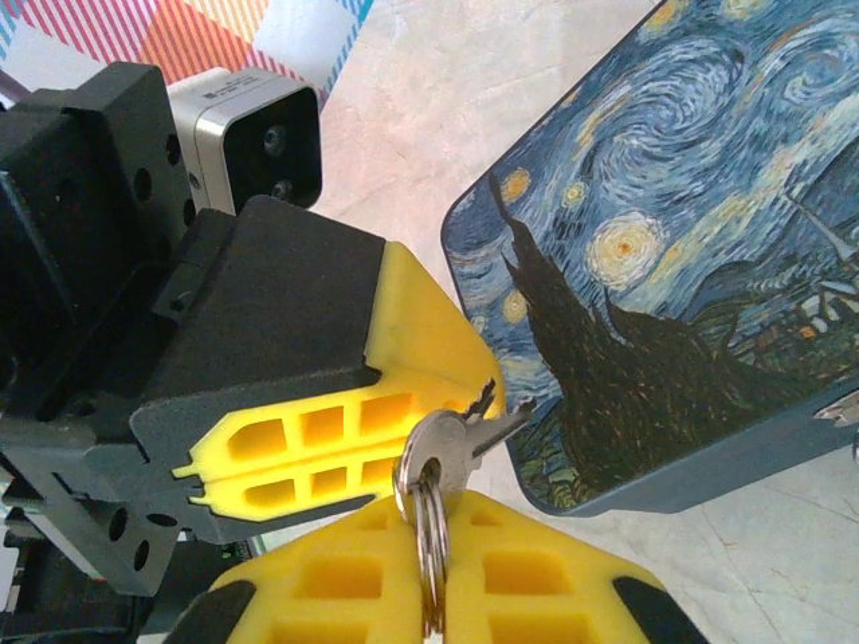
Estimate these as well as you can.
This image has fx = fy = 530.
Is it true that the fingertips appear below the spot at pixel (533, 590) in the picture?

No

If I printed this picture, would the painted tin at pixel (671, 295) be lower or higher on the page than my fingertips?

Higher

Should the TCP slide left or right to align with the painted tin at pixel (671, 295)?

Right

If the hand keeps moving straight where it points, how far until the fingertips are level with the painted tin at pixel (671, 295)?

0.060 m

